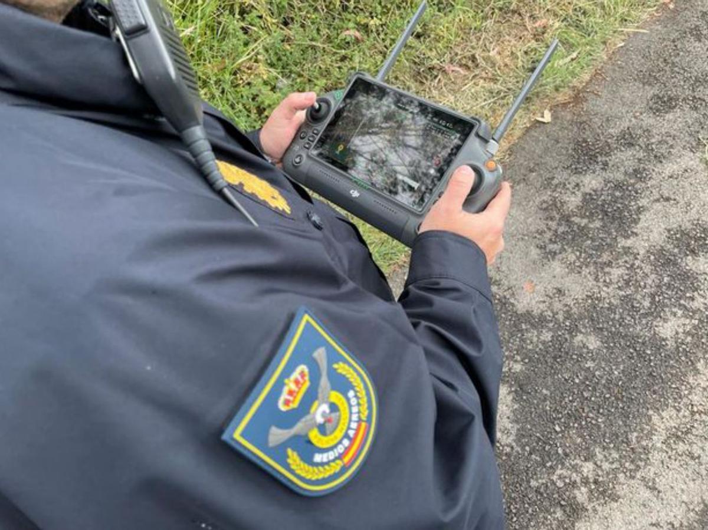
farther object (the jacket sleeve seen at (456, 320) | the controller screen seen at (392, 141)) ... the controller screen
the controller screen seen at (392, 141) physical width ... 141 millimetres
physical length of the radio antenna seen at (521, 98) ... 143 millimetres
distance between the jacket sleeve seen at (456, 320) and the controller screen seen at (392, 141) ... 289 millimetres
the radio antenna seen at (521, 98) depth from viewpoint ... 1060 millimetres
